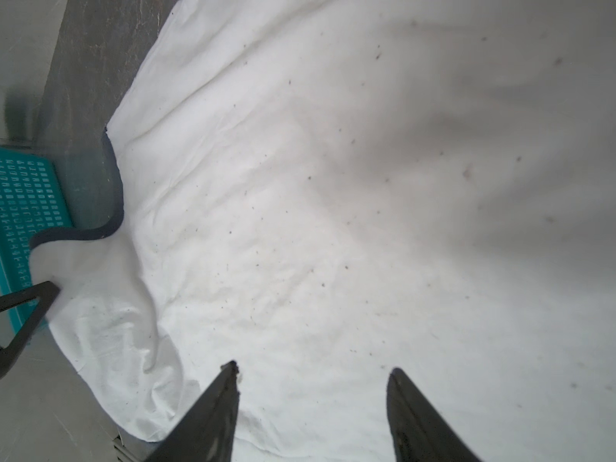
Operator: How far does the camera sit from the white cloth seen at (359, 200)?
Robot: 15.5 centimeters
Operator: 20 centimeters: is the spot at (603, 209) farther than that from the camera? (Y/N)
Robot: N
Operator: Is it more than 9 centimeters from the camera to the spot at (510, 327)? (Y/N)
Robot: Y
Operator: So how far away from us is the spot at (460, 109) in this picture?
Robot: 11.7 centimeters
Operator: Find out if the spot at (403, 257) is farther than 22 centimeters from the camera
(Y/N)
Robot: N
